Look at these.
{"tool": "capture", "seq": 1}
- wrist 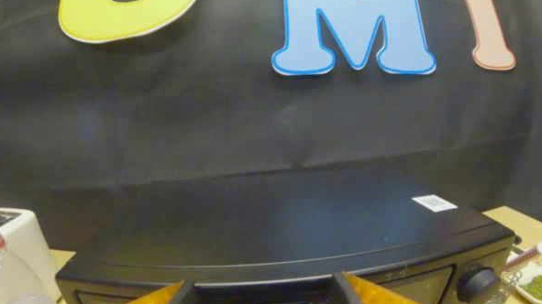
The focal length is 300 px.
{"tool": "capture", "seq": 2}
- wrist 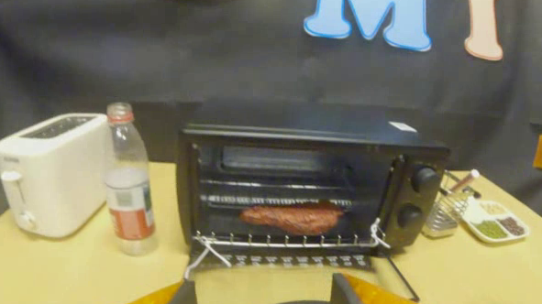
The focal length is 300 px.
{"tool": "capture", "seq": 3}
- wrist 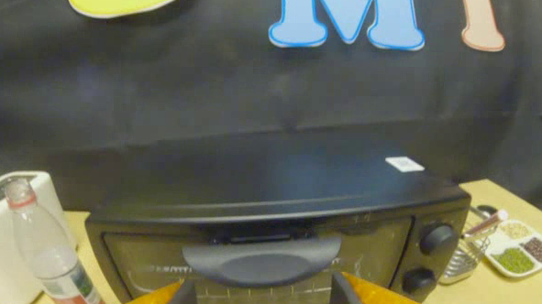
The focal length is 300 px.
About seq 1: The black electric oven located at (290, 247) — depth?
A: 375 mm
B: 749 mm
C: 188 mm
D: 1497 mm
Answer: C: 188 mm
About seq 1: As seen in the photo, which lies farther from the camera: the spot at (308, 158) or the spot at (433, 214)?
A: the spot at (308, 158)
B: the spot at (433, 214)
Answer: A: the spot at (308, 158)
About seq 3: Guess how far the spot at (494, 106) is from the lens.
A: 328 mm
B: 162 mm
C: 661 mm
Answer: C: 661 mm
